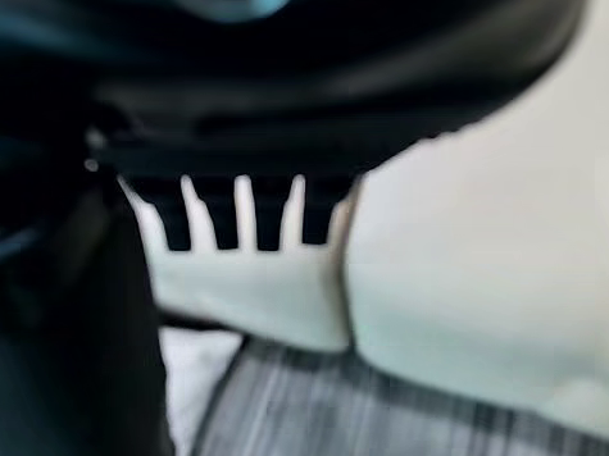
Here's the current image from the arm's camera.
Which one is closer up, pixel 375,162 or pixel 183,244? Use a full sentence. For pixel 375,162 versus pixel 183,244, closer to the camera is pixel 375,162.
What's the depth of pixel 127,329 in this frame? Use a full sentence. From the viewpoint of this photo, pixel 127,329 is 2.9 inches away.
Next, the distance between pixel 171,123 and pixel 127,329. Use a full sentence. Pixel 171,123 and pixel 127,329 sit about 1.6 inches from each other.
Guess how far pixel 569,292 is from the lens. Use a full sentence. The distance from the camera to pixel 569,292 is 10.3 inches.
